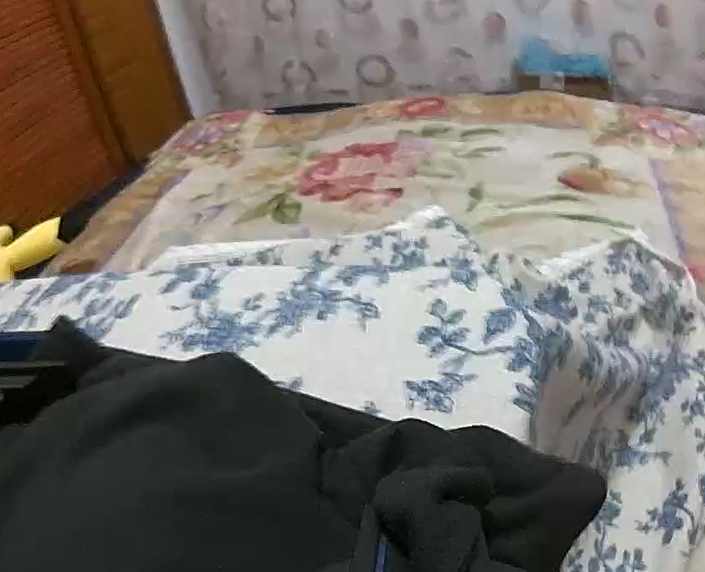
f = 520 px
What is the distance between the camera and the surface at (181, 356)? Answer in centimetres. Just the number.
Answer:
22
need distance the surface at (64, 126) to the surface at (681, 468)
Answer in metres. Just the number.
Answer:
1.41
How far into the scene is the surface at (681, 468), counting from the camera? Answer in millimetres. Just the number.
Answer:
315
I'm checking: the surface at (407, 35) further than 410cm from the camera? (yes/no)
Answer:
no
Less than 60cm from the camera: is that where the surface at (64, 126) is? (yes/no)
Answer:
no
